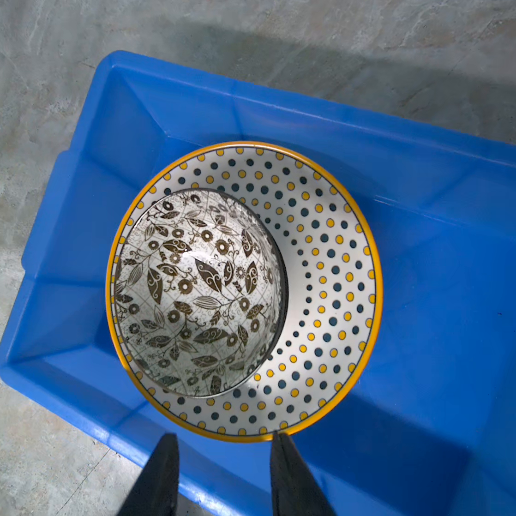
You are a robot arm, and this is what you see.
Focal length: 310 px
1. Should the operator aim the camera further right or left to push the blue bin located at (485, 443) out of the frame sooner?
left
2. If arms enter from the left and right edges of the photo and the nearer arm always does the grasp, should the left arm take the blue bin located at (485, 443)?
no
